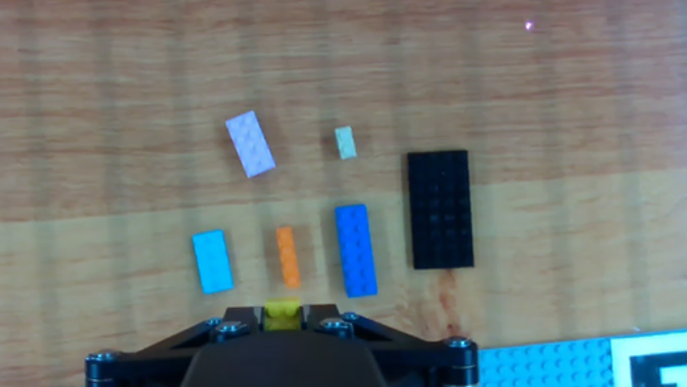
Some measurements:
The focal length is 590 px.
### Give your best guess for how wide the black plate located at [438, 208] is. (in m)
0.032 m.

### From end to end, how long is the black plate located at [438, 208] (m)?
0.063 m.

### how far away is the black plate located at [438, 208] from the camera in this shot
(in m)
0.322 m.

